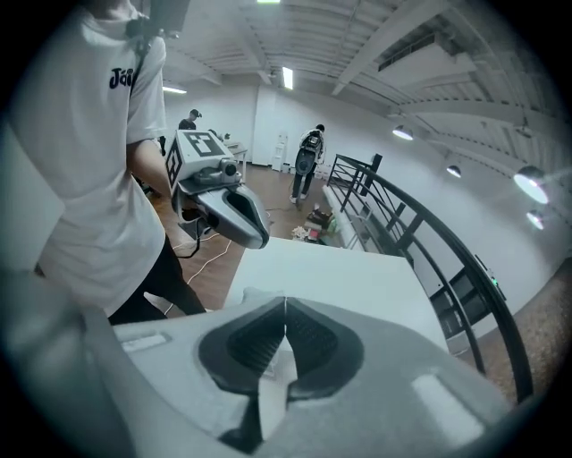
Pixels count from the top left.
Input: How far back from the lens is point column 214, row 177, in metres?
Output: about 0.166 metres
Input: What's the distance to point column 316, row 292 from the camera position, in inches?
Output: about 15.6 inches
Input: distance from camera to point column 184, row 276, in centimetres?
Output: about 105.9 centimetres
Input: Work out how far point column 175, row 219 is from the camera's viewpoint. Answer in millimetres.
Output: about 1609 millimetres
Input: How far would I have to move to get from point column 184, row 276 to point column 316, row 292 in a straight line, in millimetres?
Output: about 1283 millimetres
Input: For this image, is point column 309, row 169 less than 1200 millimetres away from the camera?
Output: nope
